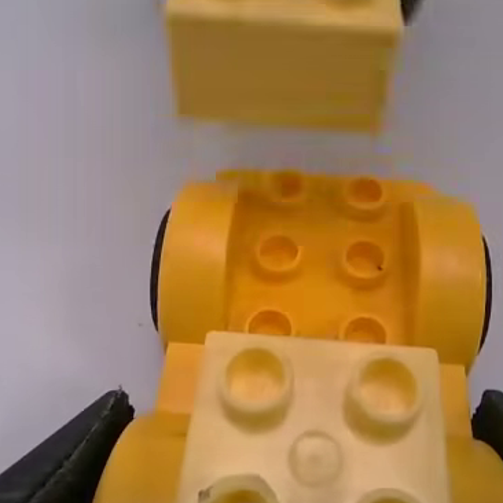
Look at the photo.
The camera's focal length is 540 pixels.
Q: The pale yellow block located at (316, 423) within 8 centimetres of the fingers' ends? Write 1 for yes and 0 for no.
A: 1
